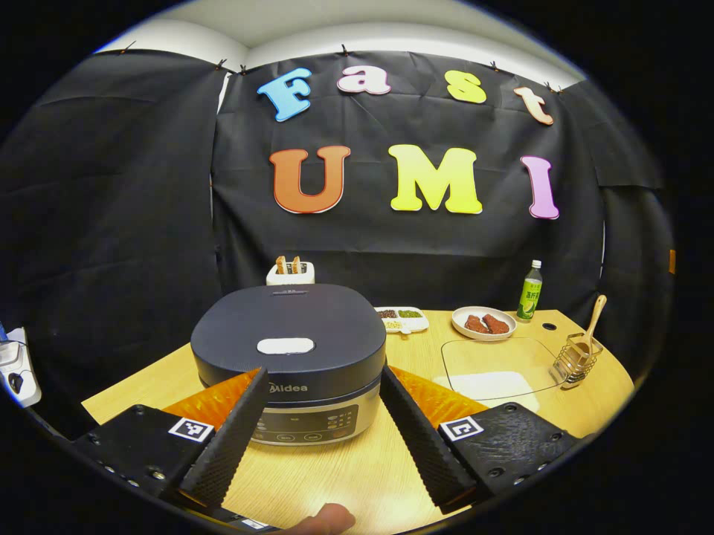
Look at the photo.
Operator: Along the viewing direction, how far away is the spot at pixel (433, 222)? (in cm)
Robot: 81.4cm
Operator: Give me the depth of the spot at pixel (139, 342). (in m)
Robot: 0.549m
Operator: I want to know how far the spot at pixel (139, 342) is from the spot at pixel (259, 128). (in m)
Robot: 1.101m
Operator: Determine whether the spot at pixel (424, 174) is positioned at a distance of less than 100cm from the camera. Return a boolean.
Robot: true
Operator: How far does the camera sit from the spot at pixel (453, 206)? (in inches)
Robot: 31.3in
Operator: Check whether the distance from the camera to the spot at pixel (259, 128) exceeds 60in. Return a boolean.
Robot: false
